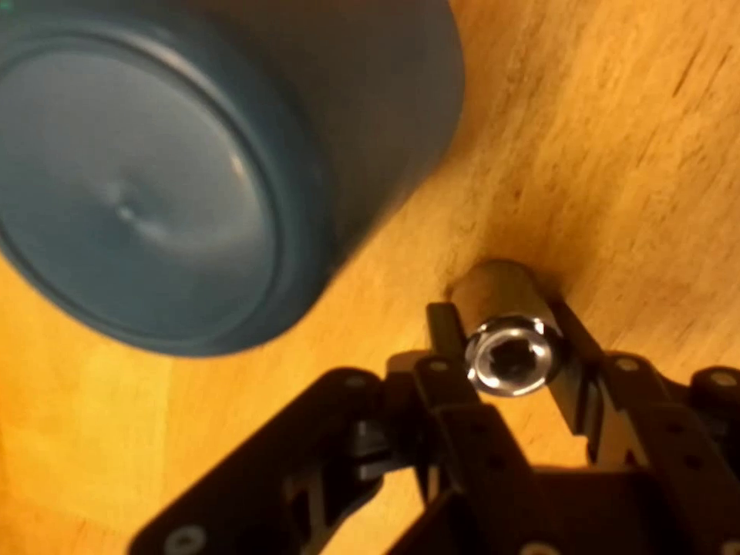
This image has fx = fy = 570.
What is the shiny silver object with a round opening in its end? It is a small metal cylinder that looks like a socket for a wrench.
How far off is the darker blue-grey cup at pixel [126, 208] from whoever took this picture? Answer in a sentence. The range from the camera to the darker blue-grey cup at pixel [126, 208] is 7.8 cm.
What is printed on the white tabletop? The tabletop isn't white; it's light brown wood, with no printing visible.
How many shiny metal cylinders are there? Just one.
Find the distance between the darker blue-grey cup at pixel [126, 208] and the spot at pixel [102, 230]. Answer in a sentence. The Euclidean distance from the darker blue-grey cup at pixel [126, 208] to the spot at pixel [102, 230] measures 0.6 cm.
